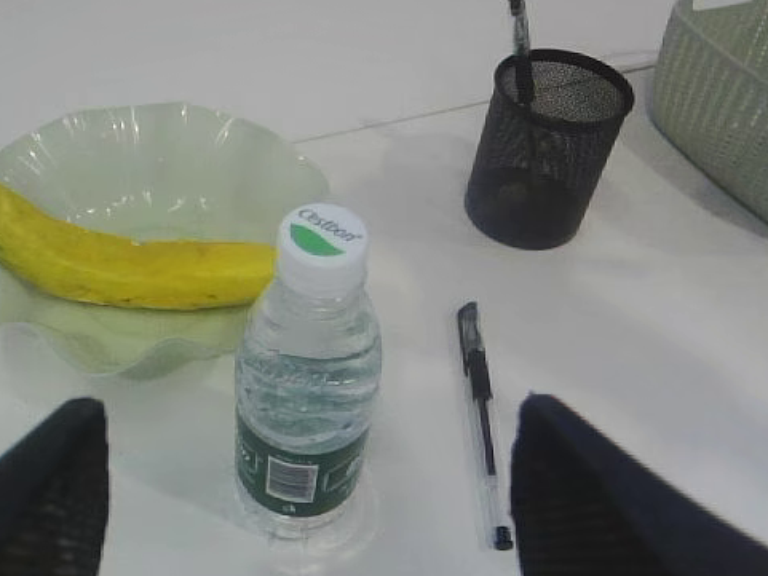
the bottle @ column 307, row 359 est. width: 5.6 centimeters
